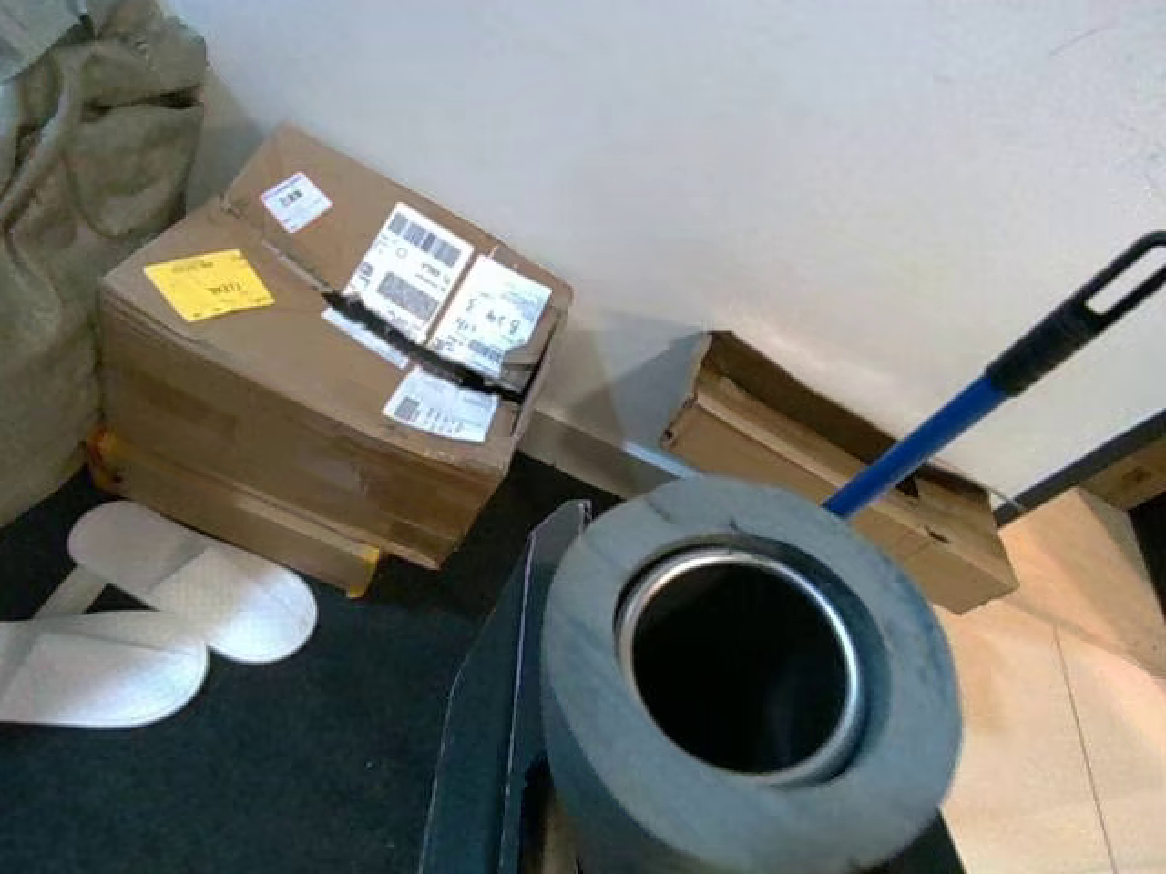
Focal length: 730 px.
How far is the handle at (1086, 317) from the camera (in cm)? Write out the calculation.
True size ≈ 2.4 cm
Edge pixels: (1069, 297), (1100, 333)
Size in the image = √((1100 - 1069)² + (333 - 297)²) = 48 px
Distance = focal length · true size / size in the image = 730 · 2.4 / 48 = 36.5 cm
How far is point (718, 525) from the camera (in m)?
0.066
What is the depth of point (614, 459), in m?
1.056
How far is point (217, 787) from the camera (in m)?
0.697
